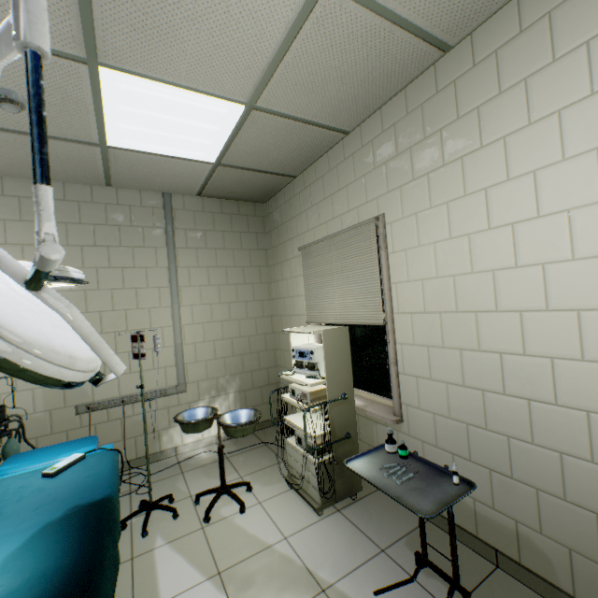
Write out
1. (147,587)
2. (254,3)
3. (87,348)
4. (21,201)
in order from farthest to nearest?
(21,201)
(147,587)
(254,3)
(87,348)

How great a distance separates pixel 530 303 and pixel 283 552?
2300mm

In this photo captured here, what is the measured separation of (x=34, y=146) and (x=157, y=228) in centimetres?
338

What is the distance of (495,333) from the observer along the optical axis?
1.82m

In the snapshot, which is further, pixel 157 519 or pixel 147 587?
pixel 157 519

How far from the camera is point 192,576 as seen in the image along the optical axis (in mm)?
1994

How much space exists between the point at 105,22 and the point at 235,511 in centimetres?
347

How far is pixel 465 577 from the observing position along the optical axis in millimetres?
1823

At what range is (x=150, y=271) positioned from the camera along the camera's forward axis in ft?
12.1

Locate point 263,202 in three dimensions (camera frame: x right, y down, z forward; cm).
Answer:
(-52, -144, 444)

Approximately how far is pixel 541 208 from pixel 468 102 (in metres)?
0.83

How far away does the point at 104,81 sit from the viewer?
1.94m

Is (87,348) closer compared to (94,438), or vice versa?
(87,348)

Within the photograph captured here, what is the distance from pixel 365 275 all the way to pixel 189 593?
256 centimetres

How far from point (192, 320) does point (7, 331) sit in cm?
323

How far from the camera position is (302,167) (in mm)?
3410

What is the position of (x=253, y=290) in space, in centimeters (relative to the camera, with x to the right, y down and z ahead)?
(-66, -13, 435)

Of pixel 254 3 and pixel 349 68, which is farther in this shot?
pixel 349 68

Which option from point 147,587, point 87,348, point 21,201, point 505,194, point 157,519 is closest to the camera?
point 87,348

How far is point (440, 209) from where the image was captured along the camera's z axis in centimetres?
207

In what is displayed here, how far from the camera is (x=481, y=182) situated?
6.00 feet

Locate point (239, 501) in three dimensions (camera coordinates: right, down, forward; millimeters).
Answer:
(-510, 1739, 2570)

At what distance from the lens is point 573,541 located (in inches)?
61.2
